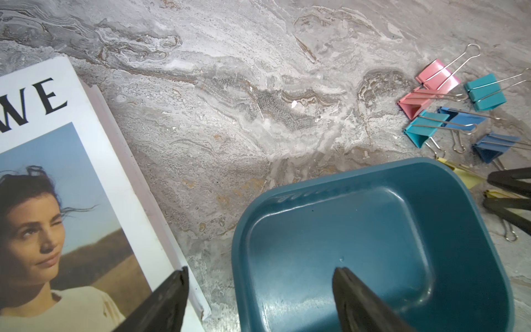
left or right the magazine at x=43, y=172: left
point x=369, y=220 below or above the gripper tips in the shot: above
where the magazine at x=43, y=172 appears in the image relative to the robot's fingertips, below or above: above
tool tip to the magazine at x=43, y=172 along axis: 3 in
